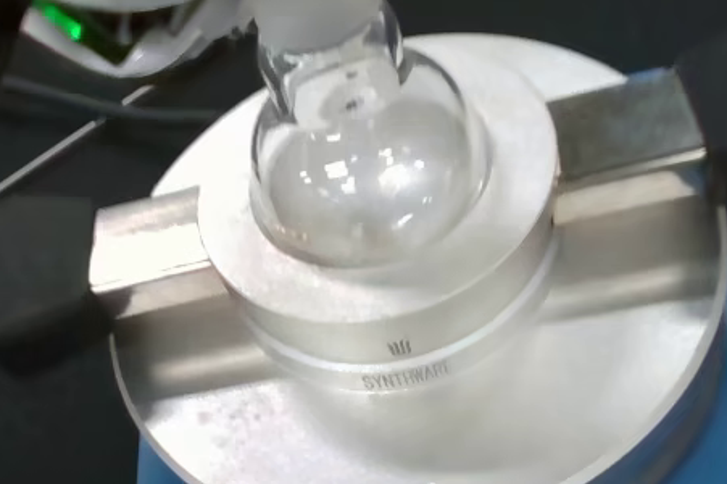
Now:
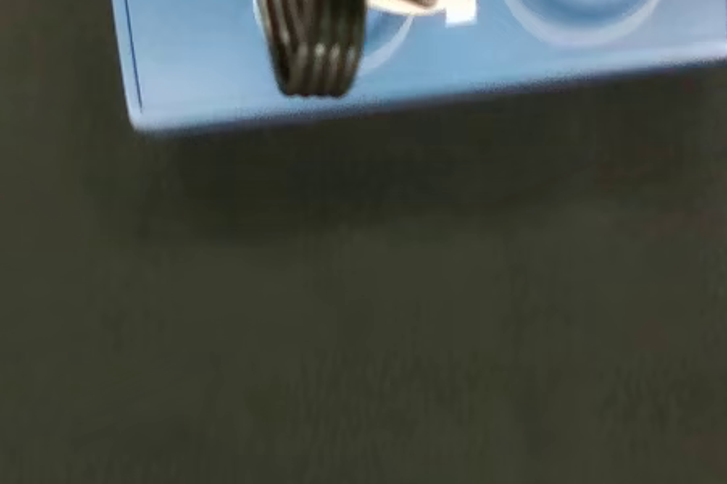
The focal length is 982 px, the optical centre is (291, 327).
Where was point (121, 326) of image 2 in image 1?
out of view
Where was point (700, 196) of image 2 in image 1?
out of view
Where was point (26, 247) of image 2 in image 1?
out of view
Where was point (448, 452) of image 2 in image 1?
out of view
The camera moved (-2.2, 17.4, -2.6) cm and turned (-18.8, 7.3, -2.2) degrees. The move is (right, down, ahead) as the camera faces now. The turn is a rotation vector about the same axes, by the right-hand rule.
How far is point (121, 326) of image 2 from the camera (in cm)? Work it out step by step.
In image 1: out of view, so can't triangulate
Estimated depth ≈ 28.7 cm
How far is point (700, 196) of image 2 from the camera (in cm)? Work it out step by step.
In image 1: out of view, so can't triangulate
Estimated depth ≈ 28.2 cm
